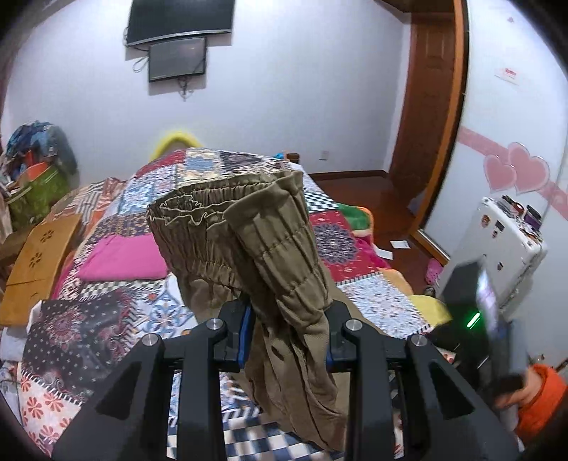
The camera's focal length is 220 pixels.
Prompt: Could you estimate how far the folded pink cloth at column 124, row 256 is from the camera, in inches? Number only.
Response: 15.4

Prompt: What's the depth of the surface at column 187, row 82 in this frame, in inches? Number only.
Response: 44.4

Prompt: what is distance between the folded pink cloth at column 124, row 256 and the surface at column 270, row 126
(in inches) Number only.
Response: 58.5

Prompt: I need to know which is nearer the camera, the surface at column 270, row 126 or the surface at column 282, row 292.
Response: surface at column 282, row 292

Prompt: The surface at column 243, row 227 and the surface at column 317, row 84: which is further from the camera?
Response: surface at column 317, row 84

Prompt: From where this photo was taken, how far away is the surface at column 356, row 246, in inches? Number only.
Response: 18.9

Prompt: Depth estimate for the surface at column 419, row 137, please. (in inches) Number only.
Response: 66.0

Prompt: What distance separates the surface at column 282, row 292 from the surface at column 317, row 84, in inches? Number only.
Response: 72.8

